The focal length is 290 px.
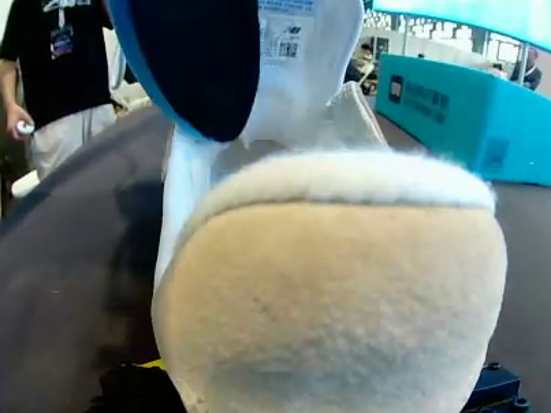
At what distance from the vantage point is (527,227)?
21.6cm

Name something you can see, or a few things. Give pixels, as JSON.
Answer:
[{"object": "insole", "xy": [183, 19]}]

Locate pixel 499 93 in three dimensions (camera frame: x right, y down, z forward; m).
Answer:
(0.253, -0.146, 0.244)

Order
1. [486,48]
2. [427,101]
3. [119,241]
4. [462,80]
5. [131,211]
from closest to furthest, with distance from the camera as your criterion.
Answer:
[119,241] < [131,211] < [462,80] < [427,101] < [486,48]

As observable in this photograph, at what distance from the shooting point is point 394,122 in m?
0.512

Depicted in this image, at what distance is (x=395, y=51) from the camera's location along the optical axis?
12.823ft

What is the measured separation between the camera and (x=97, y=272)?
18.5cm

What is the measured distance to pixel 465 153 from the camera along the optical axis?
1.009 feet

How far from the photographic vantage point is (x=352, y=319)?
4.2cm

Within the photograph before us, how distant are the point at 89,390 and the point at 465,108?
0.452m

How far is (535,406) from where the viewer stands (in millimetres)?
75

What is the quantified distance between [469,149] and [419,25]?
427.1 cm

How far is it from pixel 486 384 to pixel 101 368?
174 mm

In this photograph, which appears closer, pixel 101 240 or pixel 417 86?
pixel 101 240

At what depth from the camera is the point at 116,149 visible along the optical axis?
0.441 meters

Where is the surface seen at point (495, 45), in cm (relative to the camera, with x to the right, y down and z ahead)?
(274.1, -229.3, 253.2)

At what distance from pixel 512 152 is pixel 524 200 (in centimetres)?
6.7

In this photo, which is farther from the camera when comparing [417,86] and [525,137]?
[417,86]
